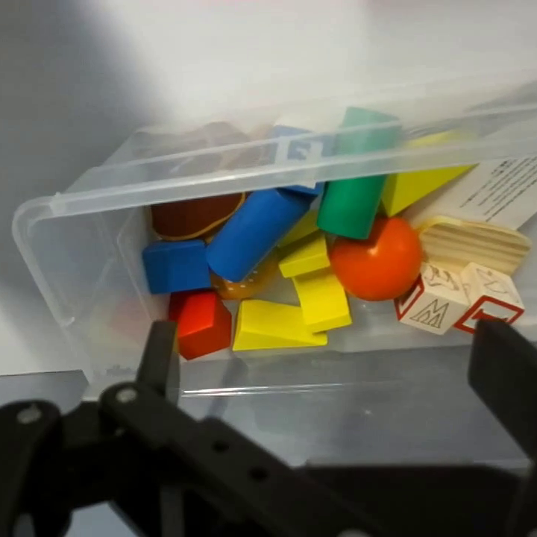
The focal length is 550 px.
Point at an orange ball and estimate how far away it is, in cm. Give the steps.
Position in the image: (375, 257)
Edges: (342, 283), (419, 238)
Apparent size = √((419 − 342)² + (283 − 238)²) = 89 px
Actual size ≈ 4.9 cm
Depth = focal length × actual size ÷ apparent size = 550 × 4.9 ÷ 89 = 30.3 cm
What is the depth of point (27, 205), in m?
0.213
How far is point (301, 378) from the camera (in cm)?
40.4
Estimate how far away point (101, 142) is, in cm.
32.3
